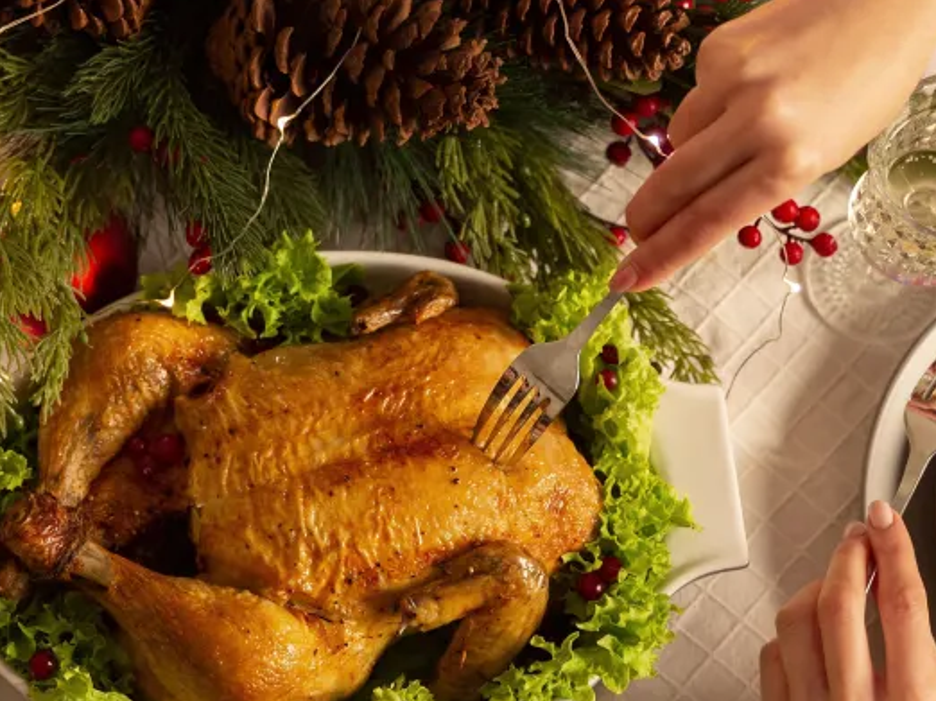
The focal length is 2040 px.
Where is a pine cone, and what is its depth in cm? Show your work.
Location: (348, 60)
Edges: (208, 33), (497, 88)
Apparent span = sqrt((497 - 208)^2 + (88 - 33)^2) = 294 px
True span: about 10.8 cm
Depth = focal length * true span / apparent span = 2040 * 10.8 / 294 = 74.9 cm
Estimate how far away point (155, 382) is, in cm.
78.0
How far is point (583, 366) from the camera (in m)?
0.781
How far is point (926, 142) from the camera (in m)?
0.825
